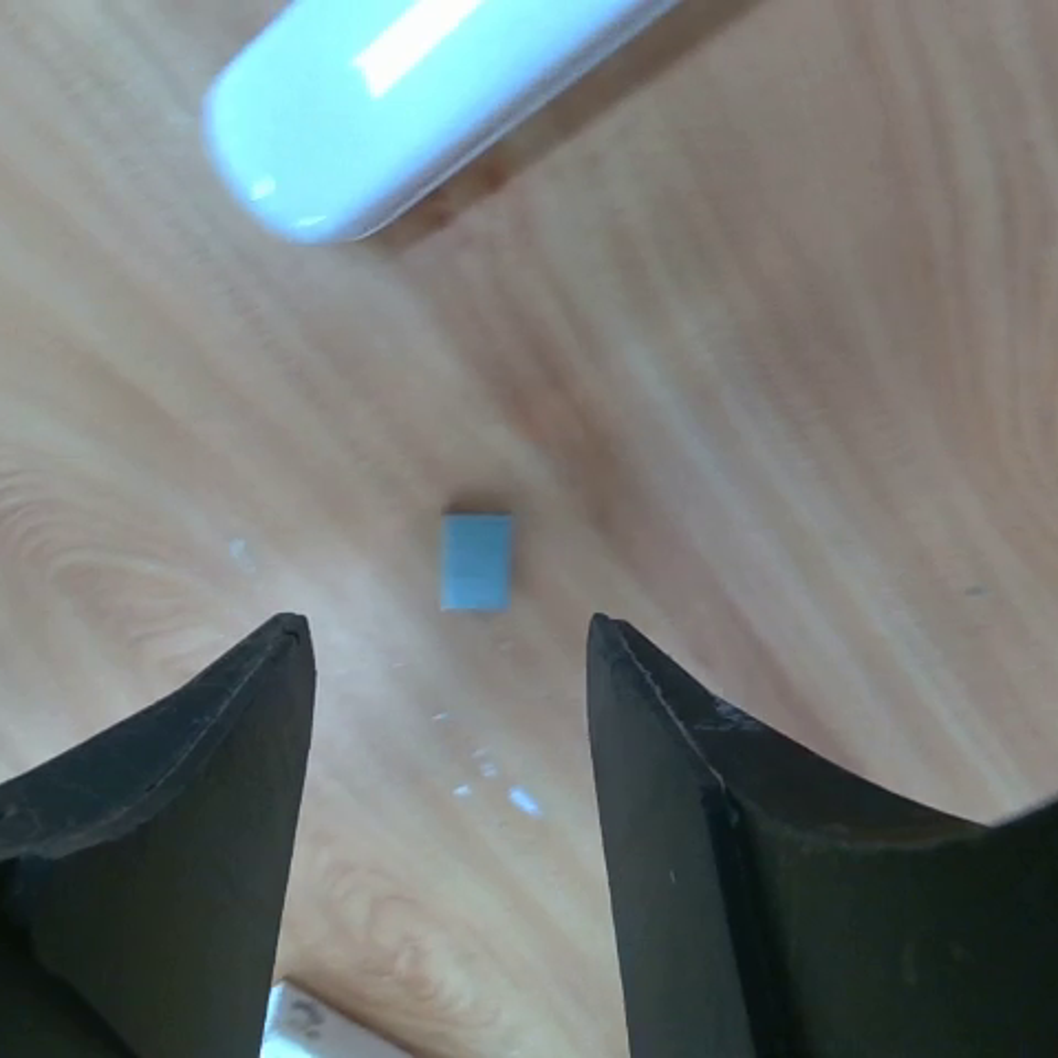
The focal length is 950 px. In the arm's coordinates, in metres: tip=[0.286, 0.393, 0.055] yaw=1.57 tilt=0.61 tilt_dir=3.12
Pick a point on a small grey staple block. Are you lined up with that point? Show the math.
Small grey staple block: pixel (474, 567)
Where the gripper would land, going straight down: (418, 564)
Offset right in the image ≈ 0.011 m
Offset up in the image ≈ 0.001 m
Image right, in the arm's axes = (cos(yaw), sin(yaw)) = (cos(1.57), sin(1.57)) = (0.001, 1.000)
Image up, in the arm's axes = (-sin(yaw), cos(yaw)) = (-1.000, 0.001)
Move = offset right × image right + offset up × image up = 0.011 × (0.001, 1.000) + 0.001 × (-1.000, 0.001) = (-0.001, 0.011) m
Target = tip + move = (0.286, 0.393) + (-0.001, 0.011) = (0.285, 0.404) m
Distance to move = √((-0.001)² + 0.011²) = 0.011 m
Lined up (within 0.02 m)? 0.011 < 0.02, so yes
